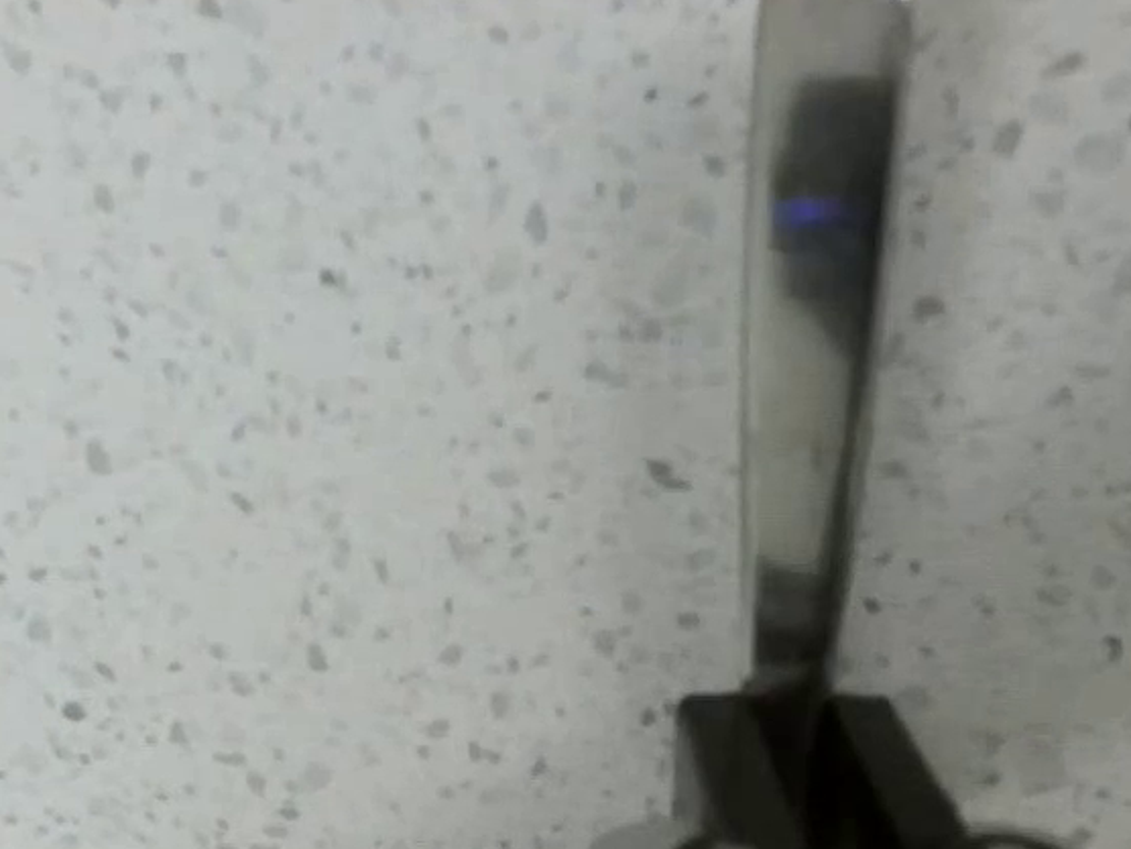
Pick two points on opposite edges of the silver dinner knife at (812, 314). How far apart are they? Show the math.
Real size ≈ 1.3 cm
Opposite edges: (746, 309), (876, 319)
Apparent size = √((876 − 746)² + (319 − 309)²) = 130 px
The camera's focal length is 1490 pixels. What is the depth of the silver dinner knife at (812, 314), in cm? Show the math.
Distance = focal length × real size / apparent size = 1490 × 1.3 / 130 = 14.9 cm
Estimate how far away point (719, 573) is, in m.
0.170
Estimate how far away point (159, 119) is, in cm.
17.3
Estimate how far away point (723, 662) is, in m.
0.173
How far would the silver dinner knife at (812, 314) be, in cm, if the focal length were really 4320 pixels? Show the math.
Distance = focal length × real size / apparent size = 4320 × 1.3 / 130 = 43.2 cm
